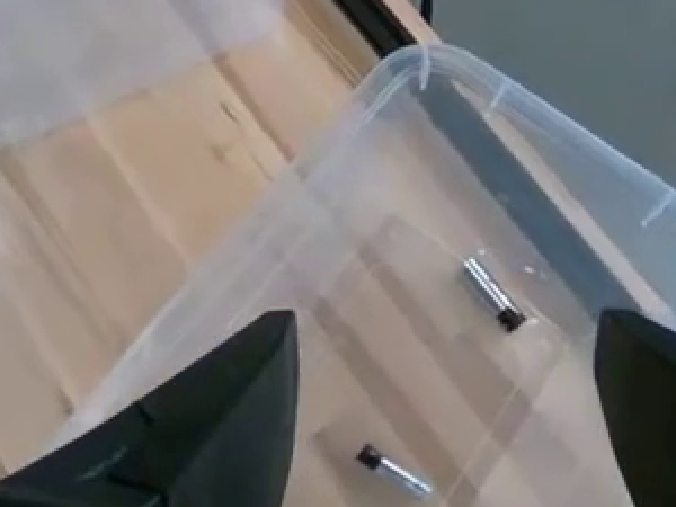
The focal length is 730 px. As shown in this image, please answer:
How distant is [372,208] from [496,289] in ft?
0.302

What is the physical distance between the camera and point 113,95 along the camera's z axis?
47.2 cm

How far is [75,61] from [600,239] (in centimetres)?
33.2

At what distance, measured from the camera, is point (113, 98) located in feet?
1.554

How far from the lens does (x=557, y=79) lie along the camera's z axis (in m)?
1.532

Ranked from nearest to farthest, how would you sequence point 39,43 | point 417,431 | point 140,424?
point 140,424
point 39,43
point 417,431

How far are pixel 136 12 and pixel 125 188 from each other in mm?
108

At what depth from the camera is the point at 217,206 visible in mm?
455

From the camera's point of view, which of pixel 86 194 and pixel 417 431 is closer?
pixel 417 431

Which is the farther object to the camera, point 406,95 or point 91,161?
point 91,161

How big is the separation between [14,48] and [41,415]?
0.640 feet

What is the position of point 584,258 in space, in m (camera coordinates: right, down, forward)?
(0.156, 0.003, 0.452)

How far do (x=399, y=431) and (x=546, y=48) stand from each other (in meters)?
1.332

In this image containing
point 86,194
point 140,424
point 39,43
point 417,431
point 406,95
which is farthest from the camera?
point 86,194

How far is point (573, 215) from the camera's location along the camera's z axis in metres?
0.458

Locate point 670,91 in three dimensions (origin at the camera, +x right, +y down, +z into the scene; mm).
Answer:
(731, -356, 1543)

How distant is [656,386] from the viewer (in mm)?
84

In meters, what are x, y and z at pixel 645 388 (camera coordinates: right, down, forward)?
(0.038, 0.016, 0.088)

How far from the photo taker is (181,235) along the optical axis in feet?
1.470

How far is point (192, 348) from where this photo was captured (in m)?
0.291

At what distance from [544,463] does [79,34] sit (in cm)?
35.0

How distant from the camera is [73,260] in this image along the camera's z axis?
439 millimetres

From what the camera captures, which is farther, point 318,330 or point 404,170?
point 404,170
